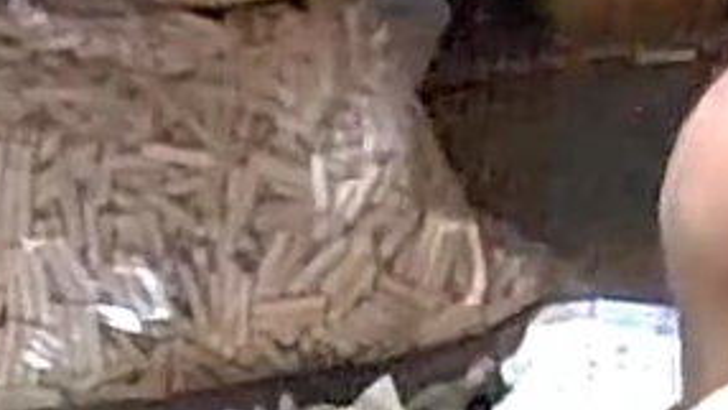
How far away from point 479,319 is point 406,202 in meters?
0.083

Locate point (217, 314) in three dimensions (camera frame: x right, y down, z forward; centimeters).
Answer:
(-7.8, 5.9, 90.0)

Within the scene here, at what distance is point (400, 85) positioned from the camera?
3.321 ft

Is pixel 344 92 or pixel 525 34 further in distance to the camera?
pixel 525 34

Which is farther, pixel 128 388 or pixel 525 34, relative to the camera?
pixel 525 34

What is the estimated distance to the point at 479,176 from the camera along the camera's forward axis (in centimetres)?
116.1

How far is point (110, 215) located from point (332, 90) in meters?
0.160

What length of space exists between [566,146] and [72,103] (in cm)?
38.0

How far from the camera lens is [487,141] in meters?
1.146

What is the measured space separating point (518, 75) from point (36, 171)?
0.358 m

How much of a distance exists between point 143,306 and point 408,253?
14.9cm

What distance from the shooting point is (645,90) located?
114.6 cm

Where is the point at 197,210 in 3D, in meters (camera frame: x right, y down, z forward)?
(-0.090, 0.003, 0.906)

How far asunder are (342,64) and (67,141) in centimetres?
18.0

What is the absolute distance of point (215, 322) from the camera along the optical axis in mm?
901

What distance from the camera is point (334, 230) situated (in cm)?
91.3

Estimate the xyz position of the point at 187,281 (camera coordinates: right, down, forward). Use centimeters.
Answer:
(-9.4, 4.1, 89.7)

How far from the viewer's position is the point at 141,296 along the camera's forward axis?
0.892 meters

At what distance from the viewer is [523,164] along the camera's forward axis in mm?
1164

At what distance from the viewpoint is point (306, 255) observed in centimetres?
90.7
